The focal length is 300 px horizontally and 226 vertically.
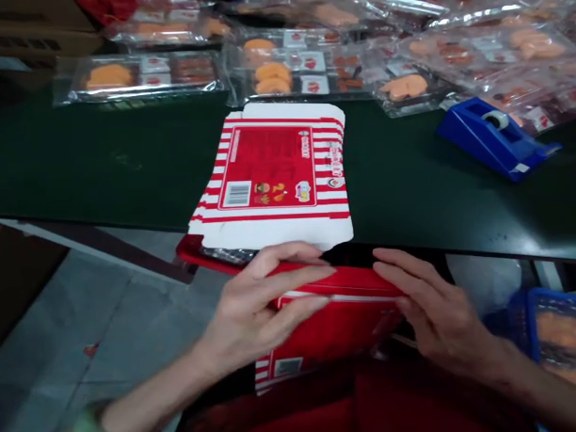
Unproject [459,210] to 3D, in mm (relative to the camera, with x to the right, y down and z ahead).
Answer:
(201, -6, 324)

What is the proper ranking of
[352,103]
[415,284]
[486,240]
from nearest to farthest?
1. [415,284]
2. [486,240]
3. [352,103]

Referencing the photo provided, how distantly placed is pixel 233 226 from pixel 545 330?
869mm

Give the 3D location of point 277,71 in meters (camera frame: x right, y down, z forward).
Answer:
(-0.020, -0.302, 0.449)

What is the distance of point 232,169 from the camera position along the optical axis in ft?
1.20

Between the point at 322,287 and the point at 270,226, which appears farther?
the point at 270,226

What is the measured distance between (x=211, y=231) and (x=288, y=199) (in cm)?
8.6

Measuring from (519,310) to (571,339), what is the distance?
0.421ft

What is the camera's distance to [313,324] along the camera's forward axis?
0.28 m

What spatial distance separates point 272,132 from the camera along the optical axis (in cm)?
39.6

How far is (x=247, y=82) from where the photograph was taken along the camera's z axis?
45.0 cm

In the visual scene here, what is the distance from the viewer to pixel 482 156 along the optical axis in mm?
348

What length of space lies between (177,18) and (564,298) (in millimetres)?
1208

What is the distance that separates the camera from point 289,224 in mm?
322

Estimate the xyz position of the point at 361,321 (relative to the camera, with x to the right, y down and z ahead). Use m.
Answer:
(0.066, 0.122, 0.278)

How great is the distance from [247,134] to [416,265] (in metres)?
0.30

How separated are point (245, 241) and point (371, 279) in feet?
0.43

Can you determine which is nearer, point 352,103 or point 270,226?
point 270,226

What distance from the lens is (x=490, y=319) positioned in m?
0.82

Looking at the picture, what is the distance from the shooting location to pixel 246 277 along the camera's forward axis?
0.25m

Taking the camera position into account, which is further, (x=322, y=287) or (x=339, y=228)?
(x=339, y=228)

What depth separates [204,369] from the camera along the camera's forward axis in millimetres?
251

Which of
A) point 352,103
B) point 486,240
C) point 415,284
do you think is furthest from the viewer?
point 352,103
